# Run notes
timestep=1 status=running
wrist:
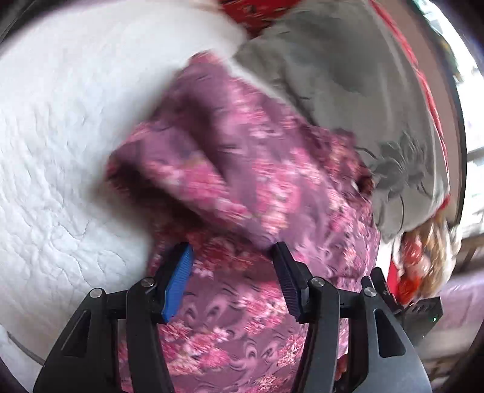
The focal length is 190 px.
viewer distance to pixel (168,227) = 13 cm.
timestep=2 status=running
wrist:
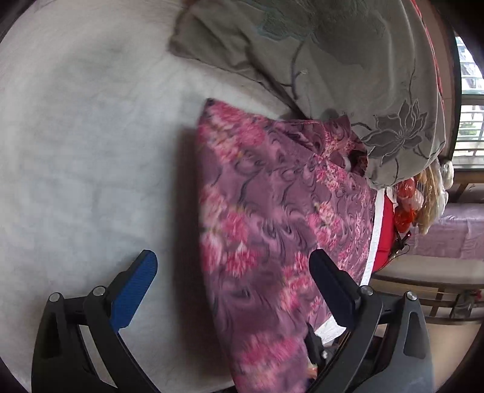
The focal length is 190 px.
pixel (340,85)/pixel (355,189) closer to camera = Pixel (340,85).
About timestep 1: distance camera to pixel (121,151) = 9 cm.
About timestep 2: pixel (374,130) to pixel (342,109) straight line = 8 cm.
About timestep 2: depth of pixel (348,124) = 18 cm.
